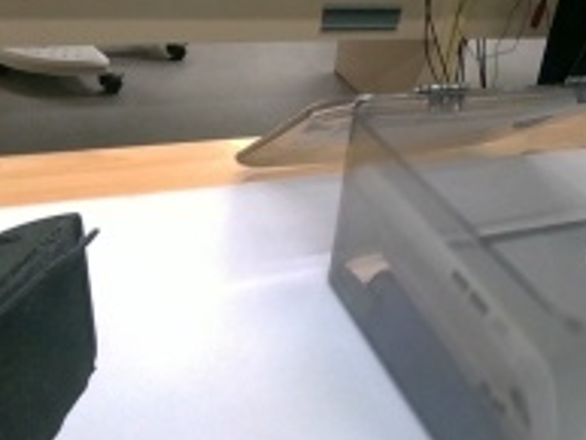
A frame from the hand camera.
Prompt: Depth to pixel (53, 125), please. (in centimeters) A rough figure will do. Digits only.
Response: 171

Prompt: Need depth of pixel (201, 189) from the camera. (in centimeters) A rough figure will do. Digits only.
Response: 41

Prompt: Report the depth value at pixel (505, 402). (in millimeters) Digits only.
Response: 223

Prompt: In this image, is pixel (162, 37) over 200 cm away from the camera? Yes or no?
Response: no

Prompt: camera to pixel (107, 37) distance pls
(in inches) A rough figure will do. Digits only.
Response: 54

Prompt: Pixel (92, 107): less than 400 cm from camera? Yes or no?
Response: yes

